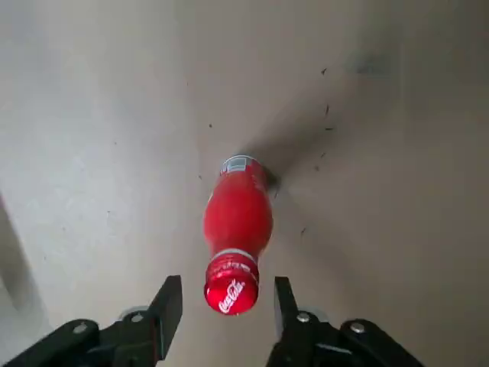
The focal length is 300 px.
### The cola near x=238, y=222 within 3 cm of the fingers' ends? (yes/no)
No.

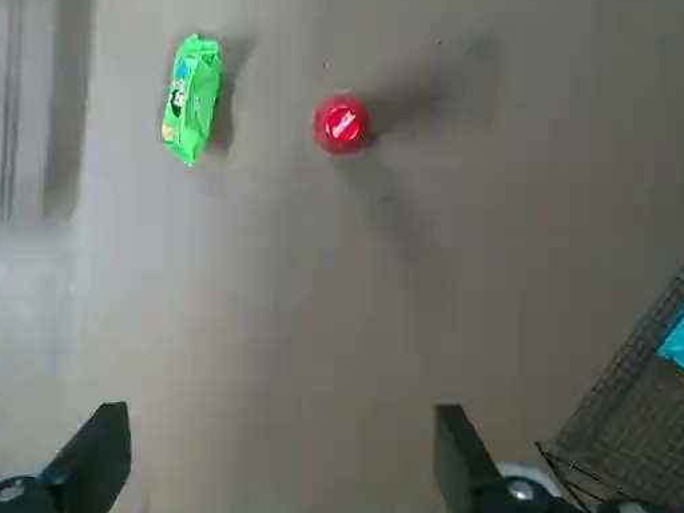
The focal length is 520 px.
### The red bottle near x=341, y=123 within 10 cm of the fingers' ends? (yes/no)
No.

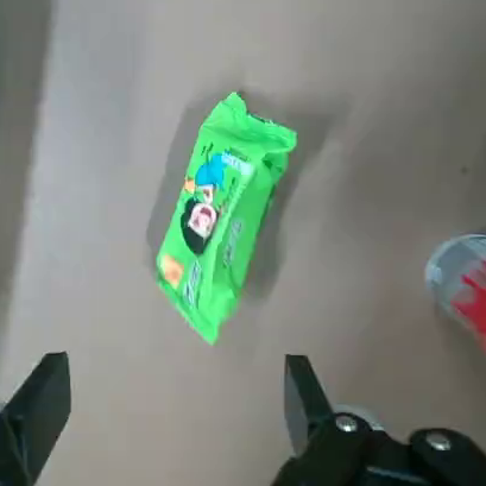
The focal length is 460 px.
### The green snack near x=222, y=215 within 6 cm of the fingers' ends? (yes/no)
No.

